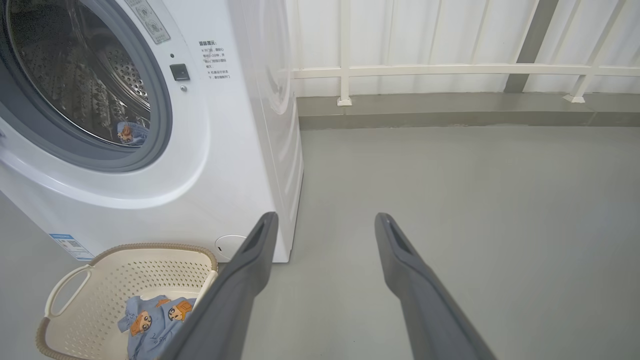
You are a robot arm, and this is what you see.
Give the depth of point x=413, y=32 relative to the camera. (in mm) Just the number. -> 1002
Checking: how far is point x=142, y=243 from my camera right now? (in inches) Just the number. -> 19.8
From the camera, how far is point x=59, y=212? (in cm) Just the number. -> 49.4
